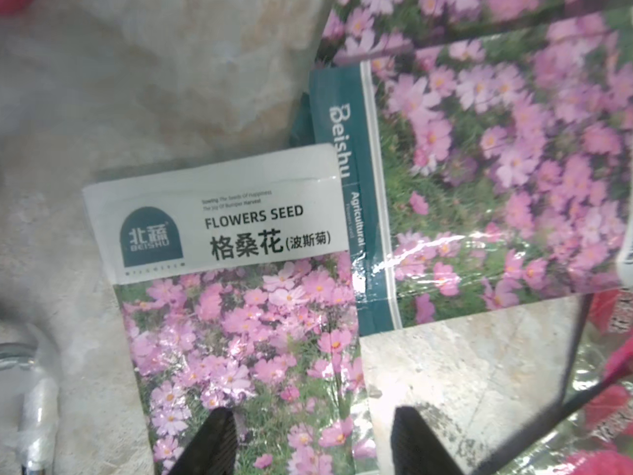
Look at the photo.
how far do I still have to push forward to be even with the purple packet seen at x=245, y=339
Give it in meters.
0.056
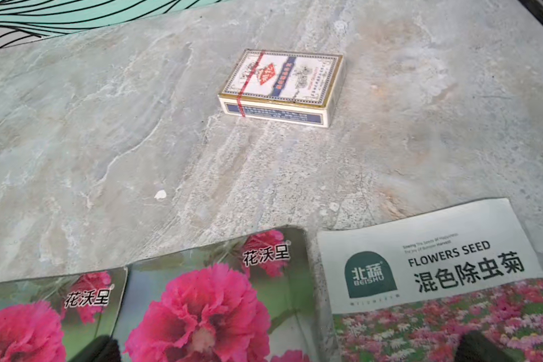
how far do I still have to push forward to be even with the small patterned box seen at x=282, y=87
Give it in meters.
0.195
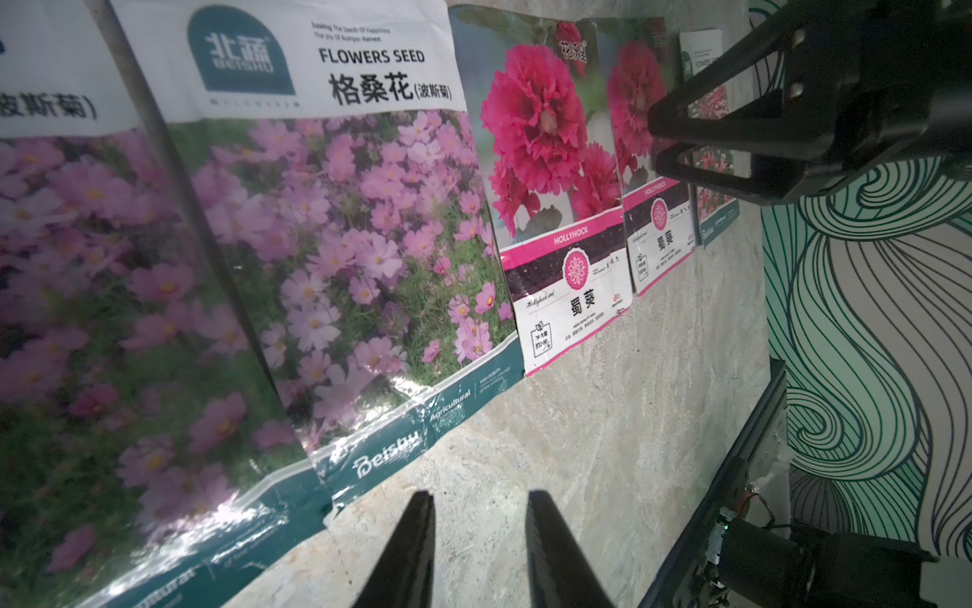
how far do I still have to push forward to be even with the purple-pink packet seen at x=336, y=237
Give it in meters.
0.061
